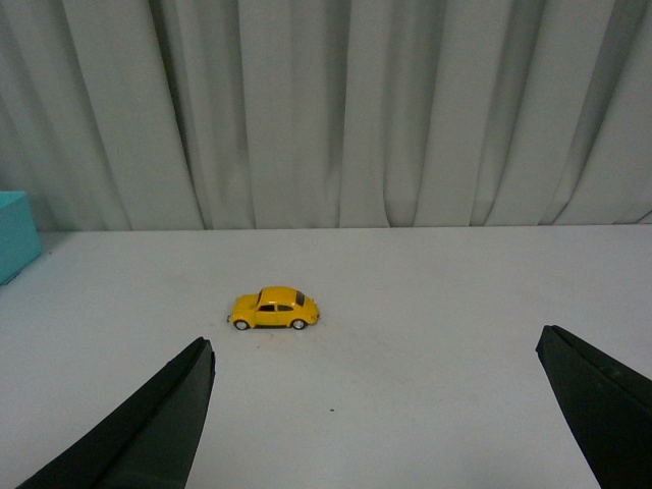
Range to pixel (280,233)? No need to be exact. Answer in a sentence.
Measured from the camera, pixel (280,233) is 28 in away.
distance camera pixel (129,422)
No need to be exact. Answer in a sentence.
The distance from the camera to pixel (129,422) is 3 in.
At what distance from the camera does pixel (547,363) appear? No need to be exact. Answer in a sentence.
The estimated depth of pixel (547,363) from the camera is 4 in.
Which is farther from the spot the photo was taken from, pixel (255,451) or pixel (594,222)? Answer in a sentence.
Between pixel (255,451) and pixel (594,222), the one lying at greater depth is pixel (594,222).
So how far away from us is pixel (388,151) in this picture? No need to be exact. Answer in a sentence.
From the lens, pixel (388,151) is about 24 in away.
Pixel (250,380) — depth? No need to be exact. Answer in a sentence.
The depth of pixel (250,380) is 17 in.
